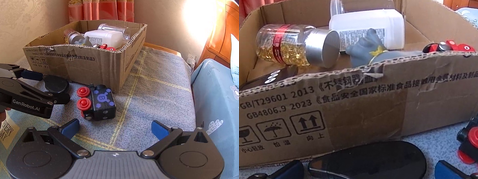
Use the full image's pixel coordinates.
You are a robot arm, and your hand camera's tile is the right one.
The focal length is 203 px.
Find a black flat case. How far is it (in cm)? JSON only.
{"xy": [371, 168], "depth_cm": 14.0}
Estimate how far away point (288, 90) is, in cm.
10.3
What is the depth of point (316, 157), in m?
0.15
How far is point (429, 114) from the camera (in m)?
0.15
